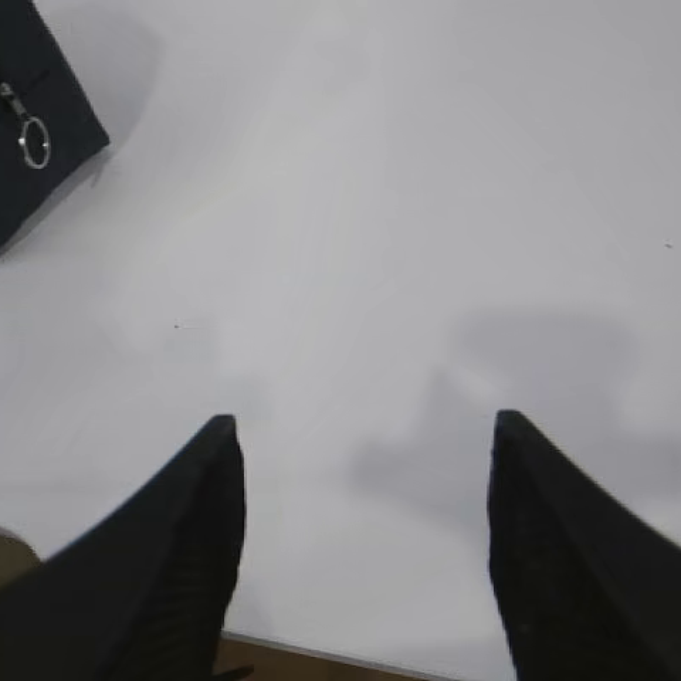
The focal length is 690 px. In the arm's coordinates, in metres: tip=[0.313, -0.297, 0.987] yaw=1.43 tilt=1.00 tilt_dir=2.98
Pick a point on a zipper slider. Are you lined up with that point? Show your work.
Zipper slider: at (29, 121)
Going straight down, the gripper lands at: (339, 644)
Gap right in the picture ≈ -0.180 m
Gap up in the picture ≈ 0.272 m
Picture right, in the arm's axes = (cos(yaw), sin(yaw)) = (cos(1.43), sin(1.43)) = (0.140, 0.990)
Picture up, in the arm's axes = (-sin(yaw), cos(yaw)) = (-0.990, 0.140)
Move = gap right × picture right + gap up × picture up = -0.180 × (0.140, 0.990) + 0.272 × (-0.990, 0.140) = (-0.294, -0.140) m
New position = tip + move = (0.313, -0.297) + (-0.294, -0.140) = (0.019, -0.437) m
Length of the move = √((-0.294)² + (-0.140)²) = 0.326 m
Lined up (within 0.02 m)? 0.326 ≥ 0.02, so no
